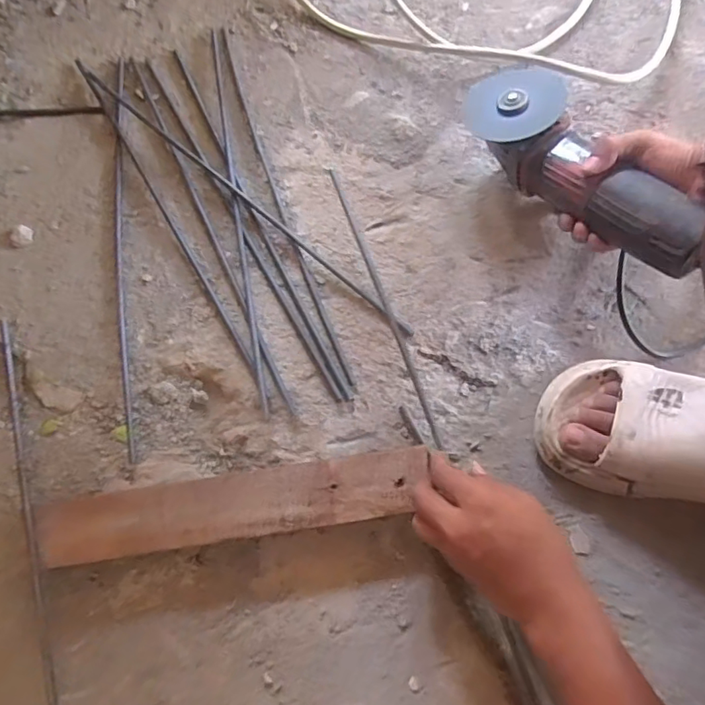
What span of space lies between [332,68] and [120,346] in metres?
0.399

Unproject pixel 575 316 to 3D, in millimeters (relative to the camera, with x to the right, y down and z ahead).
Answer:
(226, -37, 525)

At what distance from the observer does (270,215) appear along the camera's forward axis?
552 millimetres

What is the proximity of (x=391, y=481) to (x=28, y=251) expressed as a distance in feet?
1.494

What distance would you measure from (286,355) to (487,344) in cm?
20.5

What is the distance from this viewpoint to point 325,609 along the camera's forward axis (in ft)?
1.536

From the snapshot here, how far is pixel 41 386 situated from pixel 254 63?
1.438 feet

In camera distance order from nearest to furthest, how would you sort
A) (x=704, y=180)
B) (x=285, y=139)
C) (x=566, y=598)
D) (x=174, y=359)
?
(x=566, y=598) < (x=704, y=180) < (x=174, y=359) < (x=285, y=139)

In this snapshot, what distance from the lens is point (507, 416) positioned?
504 mm

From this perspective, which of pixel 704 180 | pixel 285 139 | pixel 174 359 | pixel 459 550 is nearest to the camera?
pixel 459 550

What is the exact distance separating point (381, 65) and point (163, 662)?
2.173 ft

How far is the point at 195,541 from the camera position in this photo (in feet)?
1.477

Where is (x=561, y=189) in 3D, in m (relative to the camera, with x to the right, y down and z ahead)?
(0.194, -0.151, 0.480)

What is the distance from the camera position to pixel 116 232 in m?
0.566

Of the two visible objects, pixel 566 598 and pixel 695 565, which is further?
pixel 695 565

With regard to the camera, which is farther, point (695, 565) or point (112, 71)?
point (112, 71)

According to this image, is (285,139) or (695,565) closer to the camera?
(695,565)

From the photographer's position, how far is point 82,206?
57.3 centimetres

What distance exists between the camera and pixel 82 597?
474mm

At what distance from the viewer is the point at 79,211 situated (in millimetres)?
571

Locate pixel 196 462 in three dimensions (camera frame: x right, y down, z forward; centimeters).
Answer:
(-15.4, 10.9, 50.9)

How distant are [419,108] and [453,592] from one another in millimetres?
507

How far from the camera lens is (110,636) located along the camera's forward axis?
0.466 metres
